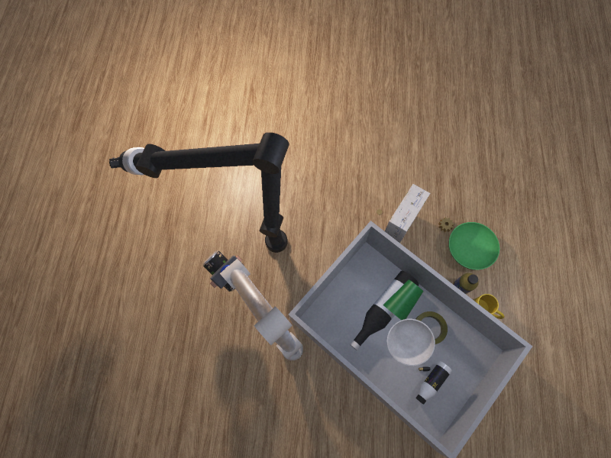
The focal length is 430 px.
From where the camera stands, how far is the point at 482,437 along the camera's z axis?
1338 millimetres

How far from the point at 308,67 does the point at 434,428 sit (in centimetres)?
143.6

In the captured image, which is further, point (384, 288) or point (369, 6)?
point (369, 6)

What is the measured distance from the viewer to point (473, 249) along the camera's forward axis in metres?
1.532

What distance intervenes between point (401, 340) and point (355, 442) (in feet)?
1.139

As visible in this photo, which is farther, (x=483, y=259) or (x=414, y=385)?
(x=483, y=259)

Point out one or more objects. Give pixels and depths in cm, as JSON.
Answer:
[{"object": "cup", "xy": [404, 300], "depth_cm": 132.3}, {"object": "box", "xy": [406, 212], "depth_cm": 136.1}, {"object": "bottle", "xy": [380, 311], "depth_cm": 139.4}]

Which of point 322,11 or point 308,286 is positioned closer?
point 308,286

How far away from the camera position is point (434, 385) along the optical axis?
4.406 feet

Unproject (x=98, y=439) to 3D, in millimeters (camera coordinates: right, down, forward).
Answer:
(-654, 663, 1363)

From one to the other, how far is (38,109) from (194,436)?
1431 mm

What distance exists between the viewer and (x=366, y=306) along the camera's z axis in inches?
58.12

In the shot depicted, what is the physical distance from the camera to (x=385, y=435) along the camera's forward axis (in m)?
1.346

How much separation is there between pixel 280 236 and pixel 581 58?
1.470 m

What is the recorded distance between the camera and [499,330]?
130.8 cm

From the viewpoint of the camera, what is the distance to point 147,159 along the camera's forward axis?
1085 mm

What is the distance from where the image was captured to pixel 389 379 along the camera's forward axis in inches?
54.99

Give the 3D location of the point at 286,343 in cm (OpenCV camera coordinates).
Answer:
(-4.6, 28.1, 105.7)
